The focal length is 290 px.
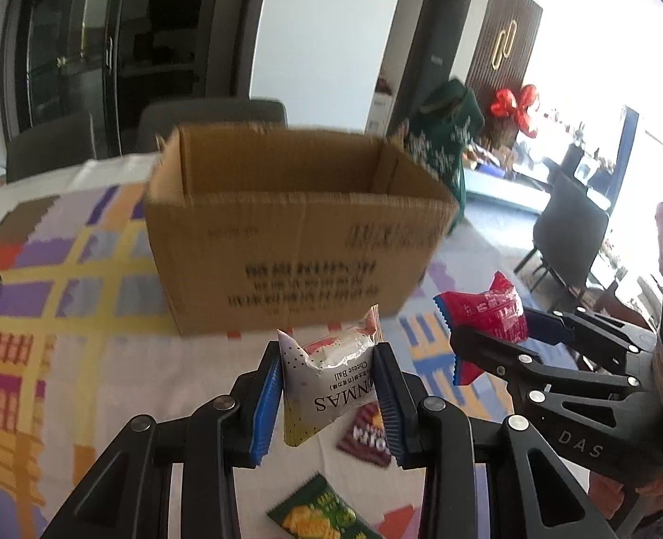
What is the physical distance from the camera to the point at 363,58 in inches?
42.96

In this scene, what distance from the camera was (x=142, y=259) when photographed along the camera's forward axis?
11.73 inches

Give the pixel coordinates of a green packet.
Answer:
(329, 527)

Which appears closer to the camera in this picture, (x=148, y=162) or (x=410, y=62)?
(x=148, y=162)

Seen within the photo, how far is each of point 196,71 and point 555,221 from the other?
1.97 metres

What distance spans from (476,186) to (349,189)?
233.2cm

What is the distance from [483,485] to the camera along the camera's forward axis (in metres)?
0.18

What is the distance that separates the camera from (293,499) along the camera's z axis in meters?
0.16

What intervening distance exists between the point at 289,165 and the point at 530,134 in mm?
2669

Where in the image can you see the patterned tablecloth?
[51, 333]

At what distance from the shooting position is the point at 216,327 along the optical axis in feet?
0.79

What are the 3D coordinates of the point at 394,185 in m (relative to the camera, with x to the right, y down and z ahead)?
(0.069, -0.092, 0.303)

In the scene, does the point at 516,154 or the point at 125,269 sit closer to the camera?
the point at 125,269

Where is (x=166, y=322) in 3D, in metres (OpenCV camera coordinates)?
(-0.163, 0.052, 0.247)

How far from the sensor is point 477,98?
1.99 metres

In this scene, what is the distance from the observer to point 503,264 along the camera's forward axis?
17.43 inches

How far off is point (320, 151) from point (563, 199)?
129.1 centimetres

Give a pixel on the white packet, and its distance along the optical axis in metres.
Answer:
(326, 380), 0.102 metres

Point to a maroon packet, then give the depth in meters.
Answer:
(364,435), 0.203 meters

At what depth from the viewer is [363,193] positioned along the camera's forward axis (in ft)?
1.15
